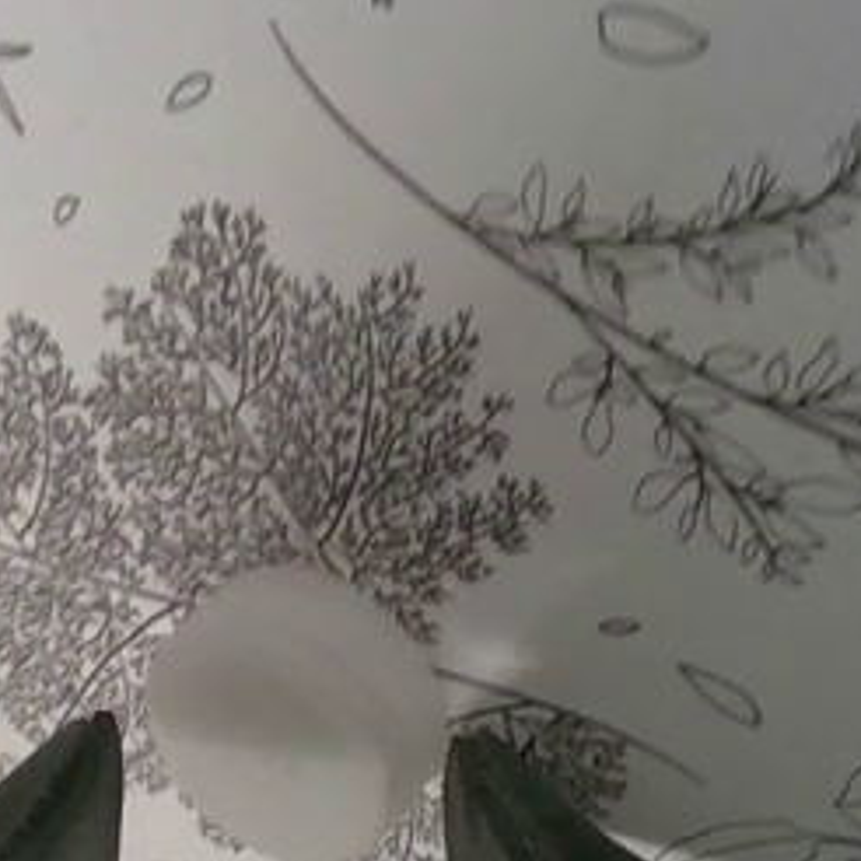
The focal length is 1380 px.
**Planning a pinch grasp on the small white cap at x=295, y=705: how wide is it?**
1.3 inches

**How much distance separates the camera from the small white cap at x=295, y=705?**
5.9 inches

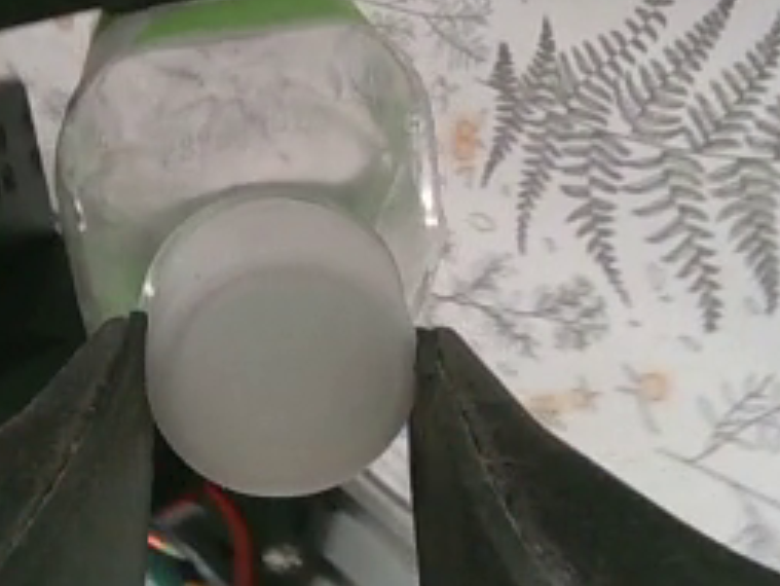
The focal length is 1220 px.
**Planning a pinch grasp on the white cap at x=279, y=322: how wide is it?**
1.2 inches

**How much distance separates the camera from the bottle at x=245, y=149?**
6.6 inches

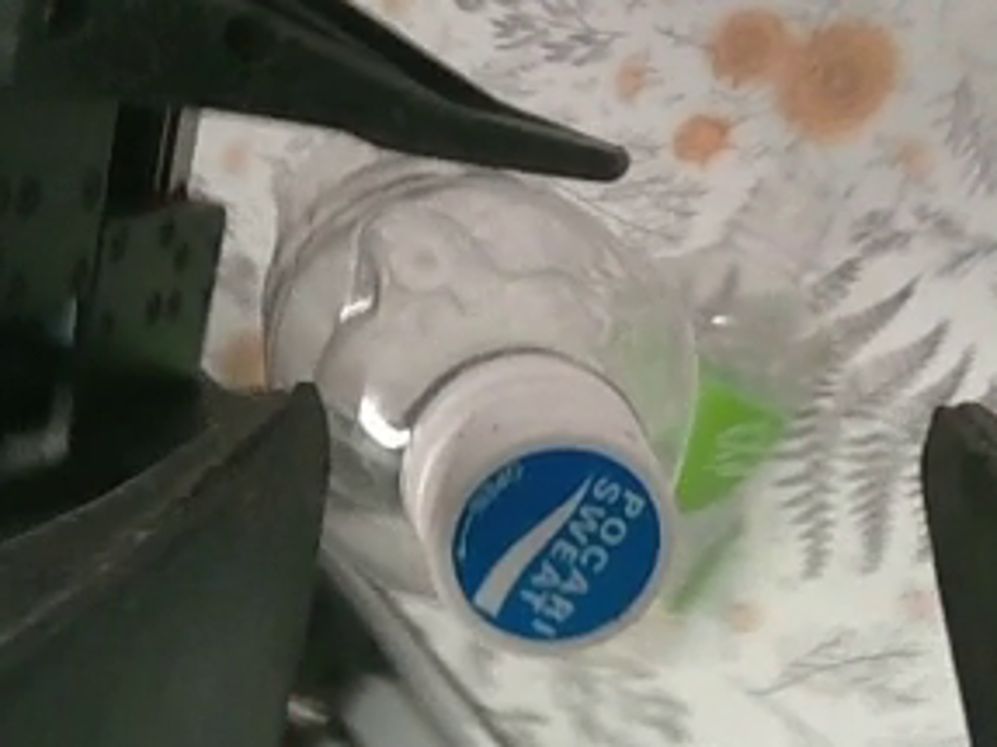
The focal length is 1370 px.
**Planning a pinch grasp on the bottle cap at x=536, y=491: how wide is it?**
1.1 inches

**How much distance separates the camera from the bottle cap at x=536, y=491?**
6.0 inches

